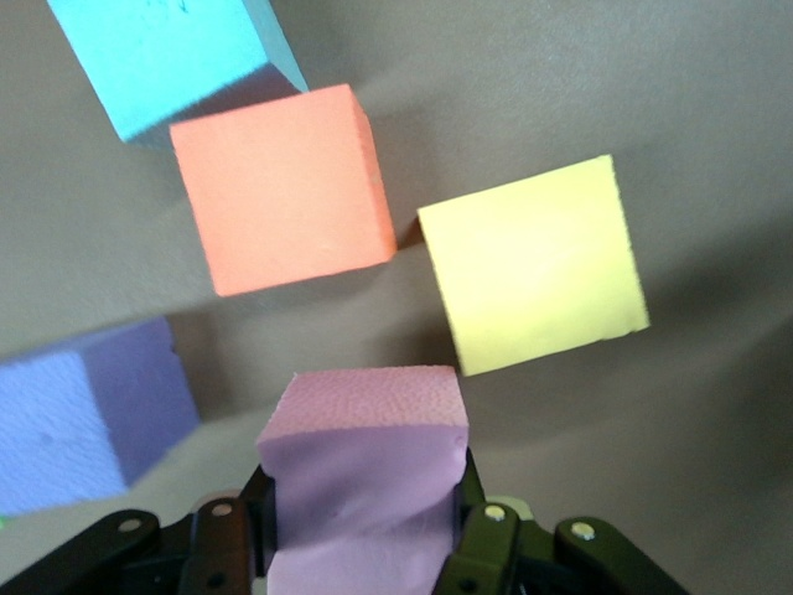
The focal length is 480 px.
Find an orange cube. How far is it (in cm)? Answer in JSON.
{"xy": [281, 174], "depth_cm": 15.9}
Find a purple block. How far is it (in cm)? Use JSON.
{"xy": [94, 405], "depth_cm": 17.9}
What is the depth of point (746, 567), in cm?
23.3
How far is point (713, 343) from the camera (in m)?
0.216
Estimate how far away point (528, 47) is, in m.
0.201
